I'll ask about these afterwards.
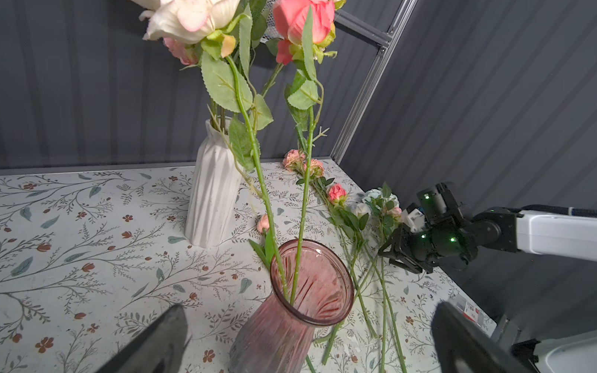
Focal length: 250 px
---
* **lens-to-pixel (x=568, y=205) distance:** 55 cm
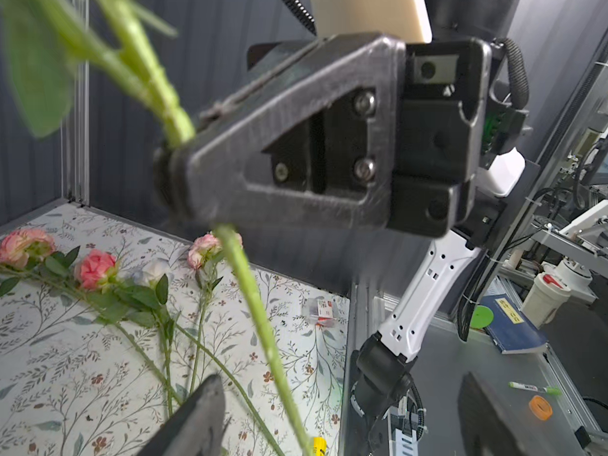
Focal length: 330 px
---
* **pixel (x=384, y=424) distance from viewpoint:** 56 cm
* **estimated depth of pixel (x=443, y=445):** 57 cm
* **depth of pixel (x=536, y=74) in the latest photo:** 58 cm
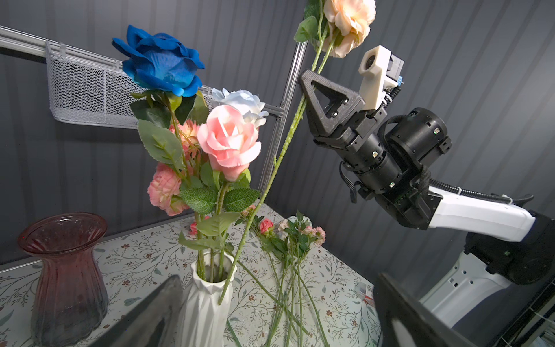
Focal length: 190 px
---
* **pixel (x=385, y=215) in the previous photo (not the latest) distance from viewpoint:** 13 cm
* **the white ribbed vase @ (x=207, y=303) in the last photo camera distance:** 30 cm
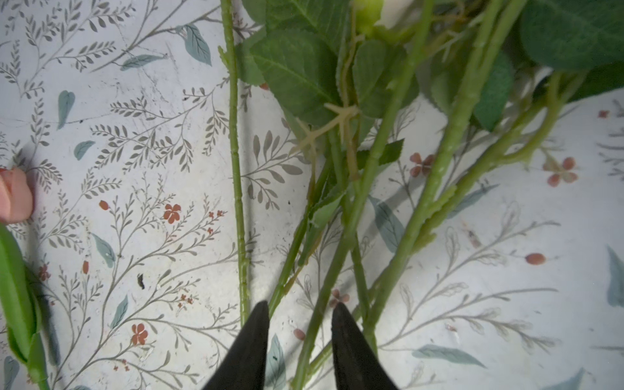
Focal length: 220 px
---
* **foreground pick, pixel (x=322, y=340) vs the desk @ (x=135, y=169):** Pixel (x=322, y=340)
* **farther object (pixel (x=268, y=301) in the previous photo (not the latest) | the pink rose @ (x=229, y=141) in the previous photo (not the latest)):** Pixel (x=268, y=301) in the previous photo (not the latest)
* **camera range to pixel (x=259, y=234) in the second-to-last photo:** 79 cm
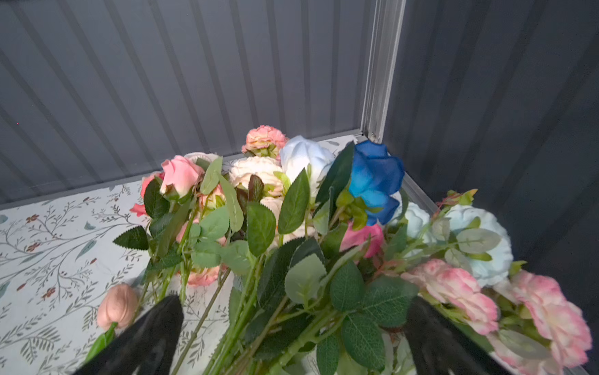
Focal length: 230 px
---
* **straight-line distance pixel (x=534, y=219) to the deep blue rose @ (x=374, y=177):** 21 cm
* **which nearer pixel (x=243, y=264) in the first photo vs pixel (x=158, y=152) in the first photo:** Pixel (x=243, y=264) in the first photo
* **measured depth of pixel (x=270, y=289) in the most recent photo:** 20 cm
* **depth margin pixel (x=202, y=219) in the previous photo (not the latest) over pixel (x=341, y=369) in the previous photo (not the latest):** 7 cm
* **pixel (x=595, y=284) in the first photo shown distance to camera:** 53 cm
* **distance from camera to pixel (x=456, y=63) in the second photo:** 11 cm
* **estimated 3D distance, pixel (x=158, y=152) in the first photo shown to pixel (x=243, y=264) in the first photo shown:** 37 cm
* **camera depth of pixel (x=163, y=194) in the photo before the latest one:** 16 cm
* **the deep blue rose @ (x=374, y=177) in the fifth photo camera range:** 19 cm
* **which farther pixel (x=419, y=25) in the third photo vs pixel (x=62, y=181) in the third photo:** Pixel (x=419, y=25) in the third photo
